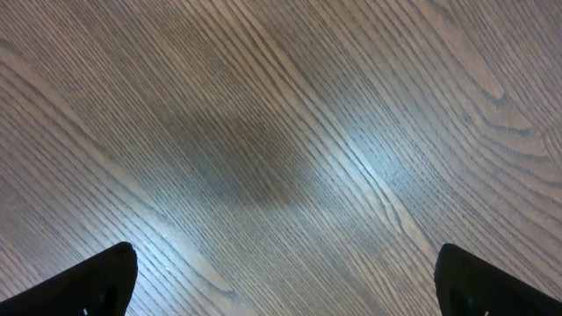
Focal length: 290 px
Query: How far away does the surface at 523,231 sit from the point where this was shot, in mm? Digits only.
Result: 247
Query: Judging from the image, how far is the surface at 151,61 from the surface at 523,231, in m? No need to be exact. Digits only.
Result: 0.34
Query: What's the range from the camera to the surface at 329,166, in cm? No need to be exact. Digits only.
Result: 24
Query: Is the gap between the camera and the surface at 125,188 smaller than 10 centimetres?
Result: nope
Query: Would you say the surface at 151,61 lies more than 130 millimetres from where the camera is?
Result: yep
